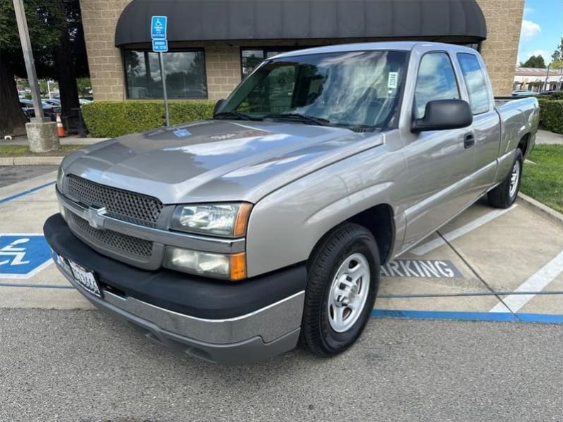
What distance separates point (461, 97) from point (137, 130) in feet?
35.9

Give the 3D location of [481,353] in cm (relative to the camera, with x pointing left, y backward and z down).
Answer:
(-130, -274, 93)

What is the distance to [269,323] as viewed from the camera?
6.63 ft

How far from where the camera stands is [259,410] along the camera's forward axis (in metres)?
2.28

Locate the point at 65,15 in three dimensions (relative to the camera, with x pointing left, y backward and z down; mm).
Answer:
(8214, -16039, -7418)

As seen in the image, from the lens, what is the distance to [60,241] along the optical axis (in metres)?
2.71

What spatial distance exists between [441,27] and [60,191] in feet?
36.1

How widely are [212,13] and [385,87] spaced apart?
992 cm

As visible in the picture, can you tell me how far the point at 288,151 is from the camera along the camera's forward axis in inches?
94.6

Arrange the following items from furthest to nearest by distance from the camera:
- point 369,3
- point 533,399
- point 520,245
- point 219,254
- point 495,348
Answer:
point 369,3
point 520,245
point 495,348
point 533,399
point 219,254

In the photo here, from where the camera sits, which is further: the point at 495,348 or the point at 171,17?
the point at 171,17

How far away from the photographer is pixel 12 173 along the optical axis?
343 inches

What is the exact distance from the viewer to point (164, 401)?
2354 mm

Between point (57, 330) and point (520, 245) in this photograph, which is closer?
point (57, 330)

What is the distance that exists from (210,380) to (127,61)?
42.3 ft

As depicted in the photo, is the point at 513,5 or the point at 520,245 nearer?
the point at 520,245

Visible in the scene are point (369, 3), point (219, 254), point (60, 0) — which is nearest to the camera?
point (219, 254)

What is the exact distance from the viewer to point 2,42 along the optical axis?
40.2 ft

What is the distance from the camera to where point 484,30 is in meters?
11.4

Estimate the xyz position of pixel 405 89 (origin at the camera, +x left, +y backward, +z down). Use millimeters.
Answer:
(-865, -2945, -848)

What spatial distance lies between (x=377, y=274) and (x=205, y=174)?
1.39 m

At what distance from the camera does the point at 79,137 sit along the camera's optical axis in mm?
13626

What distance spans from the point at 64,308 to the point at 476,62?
14.7 ft
